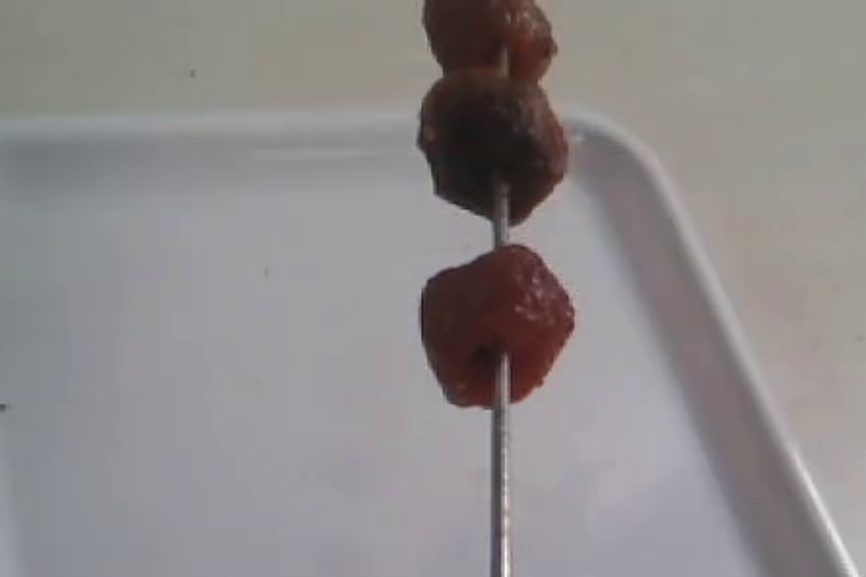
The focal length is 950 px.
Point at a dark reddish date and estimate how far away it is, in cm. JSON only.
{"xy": [494, 305], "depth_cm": 12.7}
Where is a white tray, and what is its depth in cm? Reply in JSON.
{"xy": [187, 484], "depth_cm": 19.8}
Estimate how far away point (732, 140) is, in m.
0.300
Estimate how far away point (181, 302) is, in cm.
21.6
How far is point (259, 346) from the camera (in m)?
0.217
